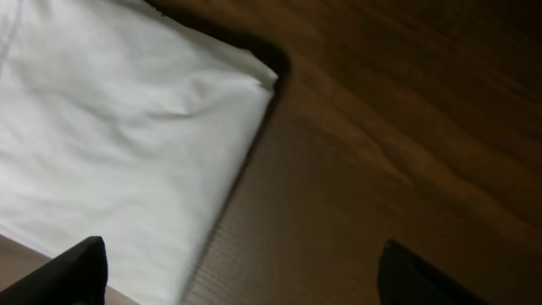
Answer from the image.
What distance is pixel 481,16 from the camera at?
A: 13.3 centimetres B: 39.3 centimetres C: 7.7 centimetres D: 22.8 centimetres
Answer:
D
From where this photo was taken, how far away is pixel 216,29?
A: 5.9 centimetres B: 11.7 centimetres C: 45.6 centimetres D: 23.1 centimetres
Answer:
D
What's the distance from my viewpoint to pixel 183,173?
A: 11.6 centimetres B: 24.8 centimetres C: 5.4 centimetres
Answer:
B
What is the true 3D distance from pixel 261,109 to pixel 183,173?
A: 10.8 centimetres B: 6.9 centimetres
Answer:
B
Find the depth of pixel 283,256.
A: 12.1 centimetres B: 56.5 centimetres C: 26.2 centimetres
Answer:
C
